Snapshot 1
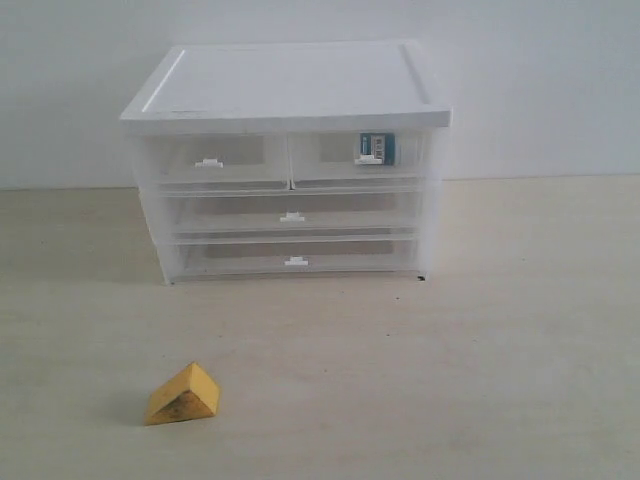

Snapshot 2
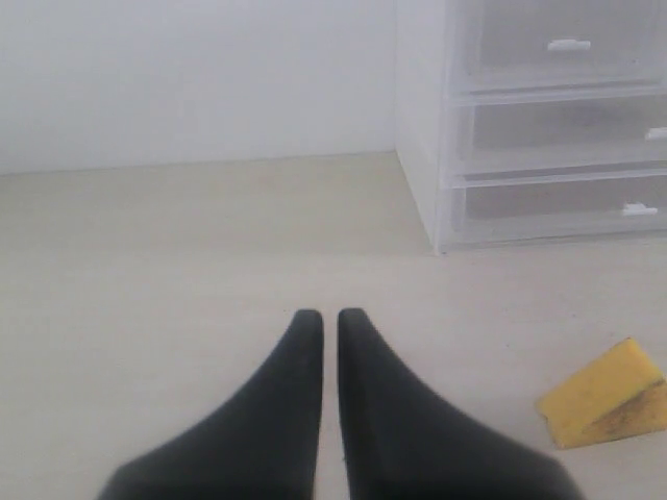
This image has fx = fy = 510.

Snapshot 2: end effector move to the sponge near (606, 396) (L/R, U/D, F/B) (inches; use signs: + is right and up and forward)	(6.2, -4.9, 5.7)
